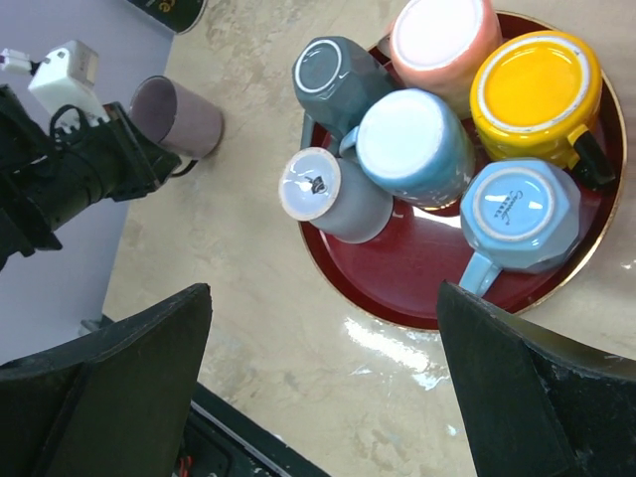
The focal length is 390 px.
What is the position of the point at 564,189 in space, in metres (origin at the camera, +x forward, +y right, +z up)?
(0.235, 0.145, 0.034)

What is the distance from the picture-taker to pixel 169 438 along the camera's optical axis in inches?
4.32

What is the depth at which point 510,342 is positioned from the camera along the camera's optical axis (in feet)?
0.292

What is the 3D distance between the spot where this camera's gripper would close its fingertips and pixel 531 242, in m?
0.156

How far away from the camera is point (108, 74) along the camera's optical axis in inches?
23.87

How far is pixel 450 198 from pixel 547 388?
30.2 centimetres

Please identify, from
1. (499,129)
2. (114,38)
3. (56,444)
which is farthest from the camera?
(114,38)

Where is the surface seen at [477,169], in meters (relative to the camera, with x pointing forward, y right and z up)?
(0.363, 0.141, 0.070)

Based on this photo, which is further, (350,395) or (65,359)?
(350,395)

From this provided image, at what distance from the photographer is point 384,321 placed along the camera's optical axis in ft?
1.227

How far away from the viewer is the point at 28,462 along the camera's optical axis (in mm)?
63

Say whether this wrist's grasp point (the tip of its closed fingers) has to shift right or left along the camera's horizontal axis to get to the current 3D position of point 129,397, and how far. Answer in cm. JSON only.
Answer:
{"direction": "left", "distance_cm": 4.3}

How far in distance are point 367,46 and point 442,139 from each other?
214mm

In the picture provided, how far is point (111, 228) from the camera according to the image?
674mm

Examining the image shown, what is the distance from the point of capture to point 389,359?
0.394m

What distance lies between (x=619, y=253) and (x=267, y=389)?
38.2cm

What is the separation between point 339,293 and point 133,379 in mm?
316

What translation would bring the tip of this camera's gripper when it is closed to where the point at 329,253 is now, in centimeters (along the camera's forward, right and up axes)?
(28.5, 0.5, 0.8)

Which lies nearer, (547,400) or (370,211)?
(547,400)

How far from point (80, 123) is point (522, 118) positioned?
394 mm

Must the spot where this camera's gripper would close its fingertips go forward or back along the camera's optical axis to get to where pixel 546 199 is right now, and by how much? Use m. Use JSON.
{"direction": "forward", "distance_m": 0.084}

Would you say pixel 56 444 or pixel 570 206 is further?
pixel 570 206

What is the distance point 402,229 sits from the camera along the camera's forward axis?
1.304 feet

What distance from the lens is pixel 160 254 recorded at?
597 mm

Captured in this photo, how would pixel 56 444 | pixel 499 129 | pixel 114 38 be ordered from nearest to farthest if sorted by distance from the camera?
pixel 56 444
pixel 499 129
pixel 114 38

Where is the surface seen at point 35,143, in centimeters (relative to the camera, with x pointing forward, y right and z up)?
(31.9, -24.0, 8.3)

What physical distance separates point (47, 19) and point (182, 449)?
23.94 inches
